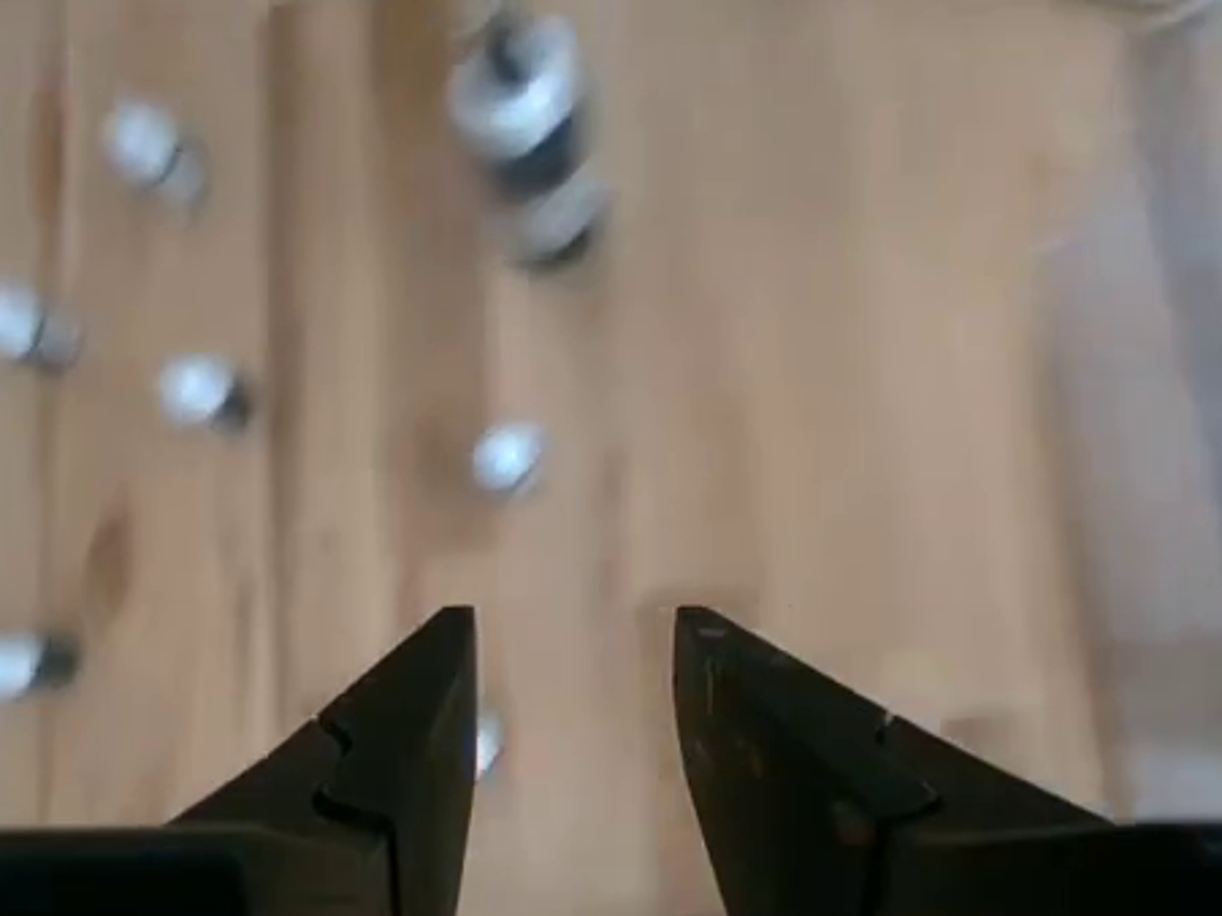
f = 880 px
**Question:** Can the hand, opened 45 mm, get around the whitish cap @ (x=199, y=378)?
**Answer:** Yes.

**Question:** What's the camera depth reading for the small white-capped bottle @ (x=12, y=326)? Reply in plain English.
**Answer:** Approximately 317 mm.

